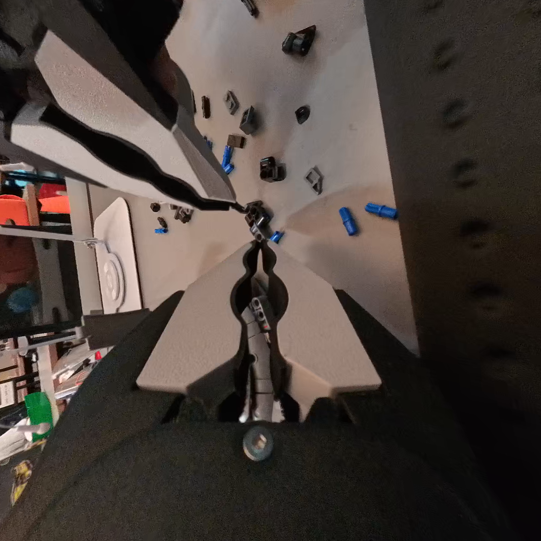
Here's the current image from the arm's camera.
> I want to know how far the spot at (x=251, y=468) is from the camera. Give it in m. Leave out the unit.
0.046
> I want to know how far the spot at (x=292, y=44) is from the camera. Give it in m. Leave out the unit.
0.145
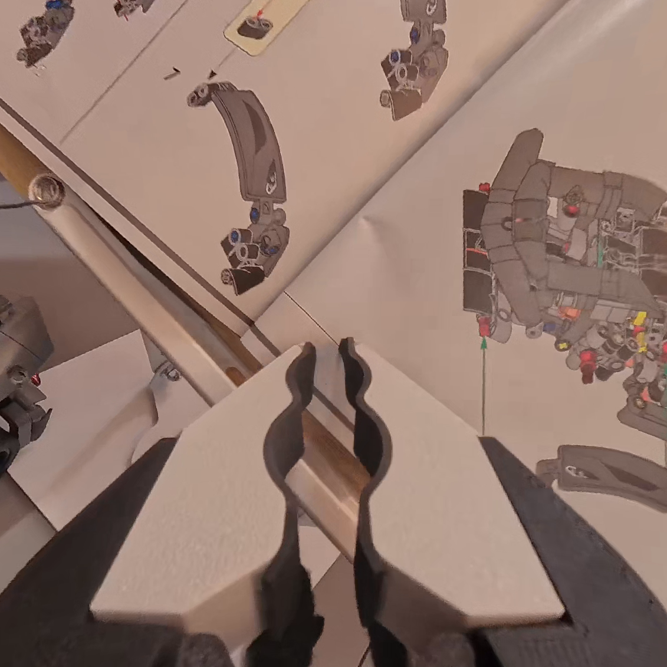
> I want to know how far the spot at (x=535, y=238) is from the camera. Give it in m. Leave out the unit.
0.158
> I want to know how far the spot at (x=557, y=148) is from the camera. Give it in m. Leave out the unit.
0.160
